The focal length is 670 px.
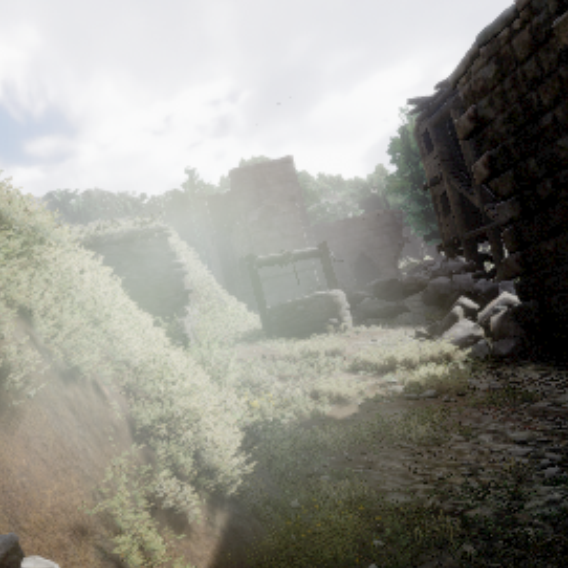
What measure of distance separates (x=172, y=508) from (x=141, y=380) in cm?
114

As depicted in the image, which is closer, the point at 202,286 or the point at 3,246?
the point at 3,246

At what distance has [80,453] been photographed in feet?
12.1

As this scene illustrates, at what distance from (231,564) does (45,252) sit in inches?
94.4

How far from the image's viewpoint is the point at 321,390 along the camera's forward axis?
9368mm

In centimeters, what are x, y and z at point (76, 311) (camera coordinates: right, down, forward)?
(-139, 18, 434)

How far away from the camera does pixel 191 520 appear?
425cm

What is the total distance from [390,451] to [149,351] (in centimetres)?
278

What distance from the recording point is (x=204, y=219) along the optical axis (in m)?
44.8

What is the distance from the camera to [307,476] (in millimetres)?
6454

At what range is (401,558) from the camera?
4513 millimetres

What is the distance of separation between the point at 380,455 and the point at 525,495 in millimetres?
1534

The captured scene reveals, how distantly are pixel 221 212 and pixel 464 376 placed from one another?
38.4 m

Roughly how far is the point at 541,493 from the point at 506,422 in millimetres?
2027

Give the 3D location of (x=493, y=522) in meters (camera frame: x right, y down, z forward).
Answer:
(1.41, 1.64, 5.13)

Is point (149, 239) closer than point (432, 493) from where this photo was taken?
No

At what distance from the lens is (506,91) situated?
10766 millimetres

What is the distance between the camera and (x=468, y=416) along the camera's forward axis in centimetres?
820

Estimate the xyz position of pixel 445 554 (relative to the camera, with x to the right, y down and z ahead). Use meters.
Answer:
(1.00, 1.74, 4.77)

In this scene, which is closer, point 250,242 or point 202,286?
point 202,286

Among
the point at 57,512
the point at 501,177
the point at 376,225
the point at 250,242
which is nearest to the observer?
the point at 57,512

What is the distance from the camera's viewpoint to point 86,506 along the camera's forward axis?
3463mm

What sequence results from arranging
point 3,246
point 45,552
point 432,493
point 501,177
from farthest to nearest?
point 501,177, point 432,493, point 3,246, point 45,552
